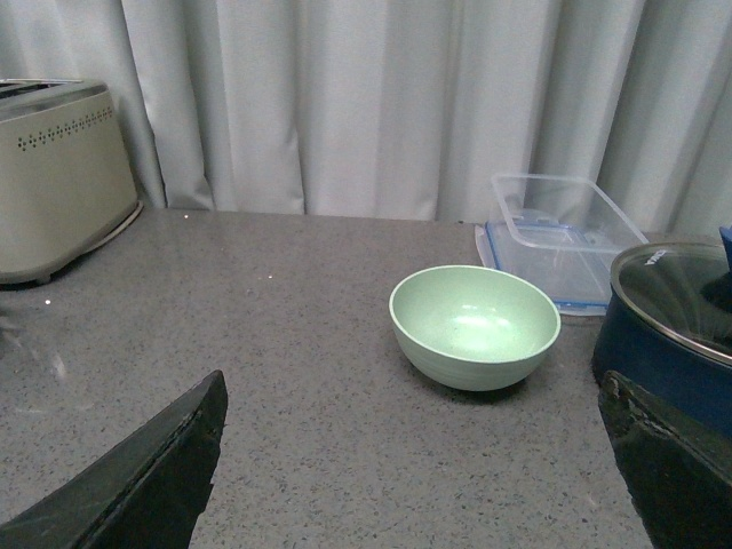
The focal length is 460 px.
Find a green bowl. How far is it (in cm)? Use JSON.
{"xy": [476, 328], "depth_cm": 42.4}
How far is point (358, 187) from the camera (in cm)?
65.8
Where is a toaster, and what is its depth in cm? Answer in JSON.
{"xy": [66, 185], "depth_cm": 52.8}
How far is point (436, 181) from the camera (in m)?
0.649
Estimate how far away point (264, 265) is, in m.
0.558
